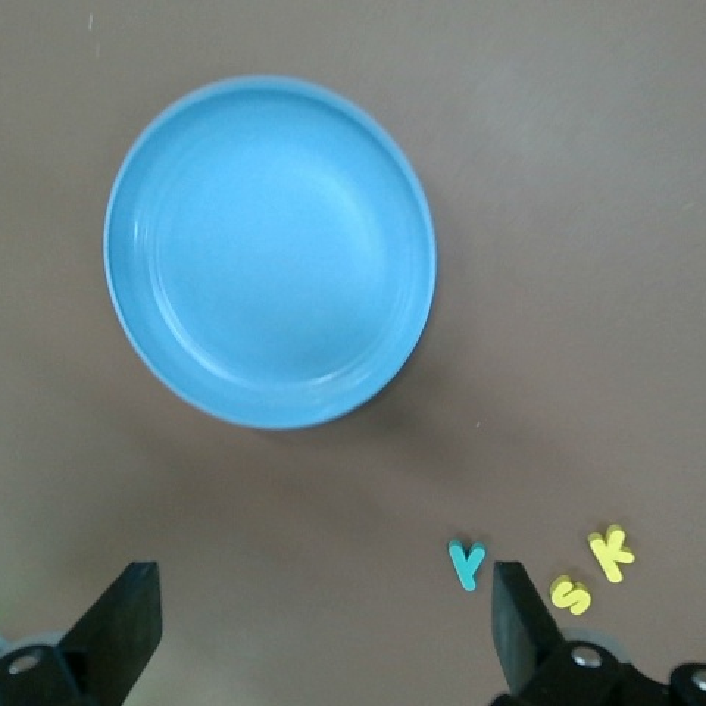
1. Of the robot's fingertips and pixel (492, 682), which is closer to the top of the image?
The robot's fingertips.
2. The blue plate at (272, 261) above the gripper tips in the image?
Yes.
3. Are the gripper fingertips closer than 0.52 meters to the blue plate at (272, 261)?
Yes.
